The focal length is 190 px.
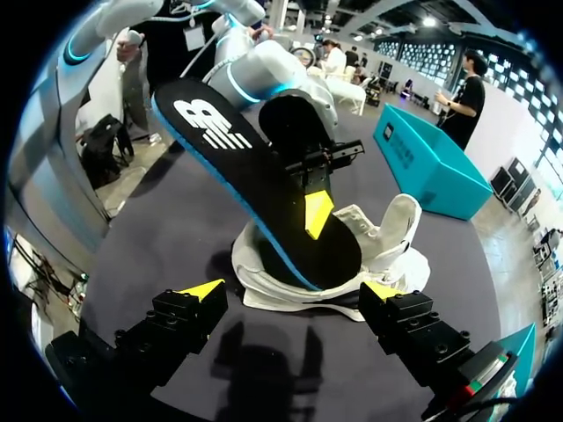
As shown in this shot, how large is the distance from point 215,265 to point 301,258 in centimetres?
17.3

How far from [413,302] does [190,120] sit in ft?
0.48

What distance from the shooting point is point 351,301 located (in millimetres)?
188

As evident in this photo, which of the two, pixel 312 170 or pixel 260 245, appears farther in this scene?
pixel 312 170

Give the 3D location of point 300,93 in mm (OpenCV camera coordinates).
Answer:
(7, -134, 171)

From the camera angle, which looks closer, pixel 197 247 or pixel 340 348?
pixel 340 348

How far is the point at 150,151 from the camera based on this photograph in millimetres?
1593

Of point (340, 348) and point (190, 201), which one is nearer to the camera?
point (340, 348)

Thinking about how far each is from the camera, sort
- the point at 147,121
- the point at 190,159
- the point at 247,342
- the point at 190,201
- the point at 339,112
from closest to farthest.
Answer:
1. the point at 247,342
2. the point at 190,201
3. the point at 190,159
4. the point at 339,112
5. the point at 147,121

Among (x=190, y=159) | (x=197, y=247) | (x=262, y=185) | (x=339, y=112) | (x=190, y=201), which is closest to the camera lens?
(x=262, y=185)

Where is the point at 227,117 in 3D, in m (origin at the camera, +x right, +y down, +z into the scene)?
(-0.046, -0.069, 0.110)

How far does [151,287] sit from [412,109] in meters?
6.44

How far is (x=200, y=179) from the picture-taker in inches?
13.68

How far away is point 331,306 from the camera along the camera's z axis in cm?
21.2

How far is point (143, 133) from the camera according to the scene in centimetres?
167.9

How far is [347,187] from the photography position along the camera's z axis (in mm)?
389

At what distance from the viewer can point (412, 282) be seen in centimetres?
20.6

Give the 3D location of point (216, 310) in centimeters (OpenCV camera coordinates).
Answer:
(-4.2, 5.2, 8.6)

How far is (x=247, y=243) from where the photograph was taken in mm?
161

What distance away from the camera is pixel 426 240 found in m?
0.33

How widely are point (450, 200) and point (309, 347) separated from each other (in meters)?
0.46

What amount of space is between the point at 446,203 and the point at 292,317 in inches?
17.74

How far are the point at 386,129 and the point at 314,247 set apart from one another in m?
0.54
